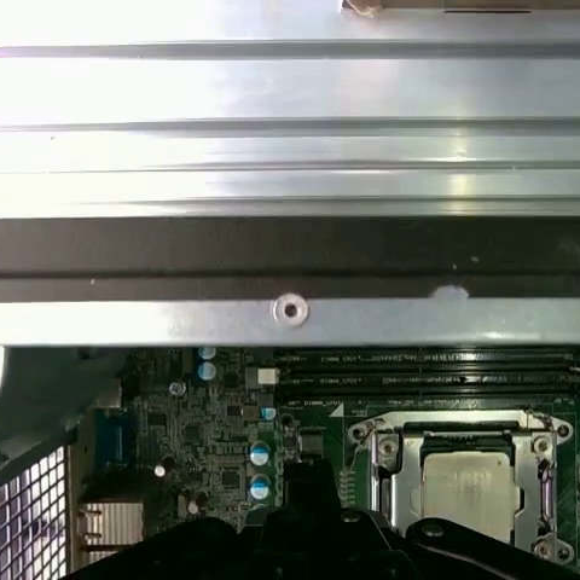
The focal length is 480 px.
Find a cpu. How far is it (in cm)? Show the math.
Location: (475, 485)
Edge pixels: (420, 492), (517, 497)
Size in the image = √((517 - 420)² + (497 - 492)²) = 97 px
Actual size ≈ 4.3 cm
Distance = focal length · actual size / size in the image = 480 · 4.3 / 97 = 21.3 cm
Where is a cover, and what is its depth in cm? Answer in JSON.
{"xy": [380, 451], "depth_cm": 21.0}
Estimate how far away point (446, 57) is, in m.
0.24
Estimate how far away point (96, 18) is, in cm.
24.0
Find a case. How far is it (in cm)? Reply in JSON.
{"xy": [283, 309], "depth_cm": 6.9}
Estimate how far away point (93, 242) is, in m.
0.07
